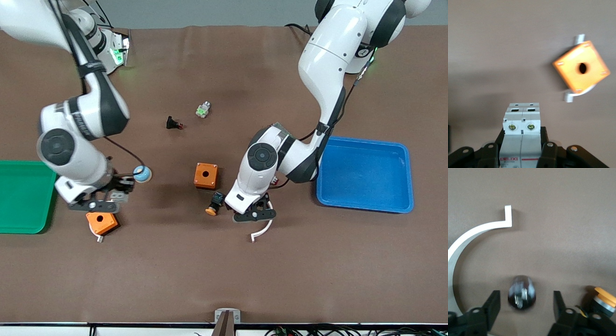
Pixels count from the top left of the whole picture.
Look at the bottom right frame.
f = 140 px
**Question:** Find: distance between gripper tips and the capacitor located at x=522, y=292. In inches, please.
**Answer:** 1.0 inches

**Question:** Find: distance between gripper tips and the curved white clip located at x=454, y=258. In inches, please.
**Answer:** 3.9 inches

